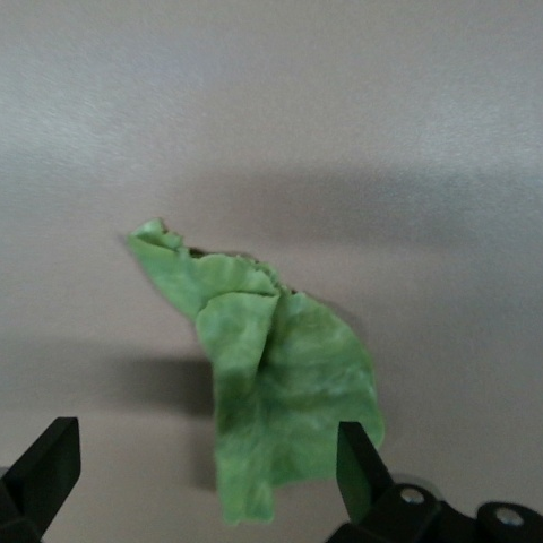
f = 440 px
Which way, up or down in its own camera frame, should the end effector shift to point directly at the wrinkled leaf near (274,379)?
Up.
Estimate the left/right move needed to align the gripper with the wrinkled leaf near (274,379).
Right: 2.7 centimeters.
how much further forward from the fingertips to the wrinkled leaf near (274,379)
3.2 centimeters.
